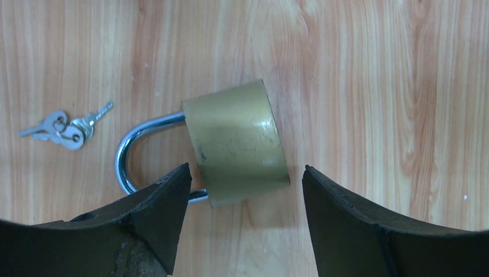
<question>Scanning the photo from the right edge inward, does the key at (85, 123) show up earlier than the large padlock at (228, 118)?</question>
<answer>No.</answer>
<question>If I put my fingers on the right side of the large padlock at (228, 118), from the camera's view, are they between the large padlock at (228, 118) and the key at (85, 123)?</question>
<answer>No.</answer>
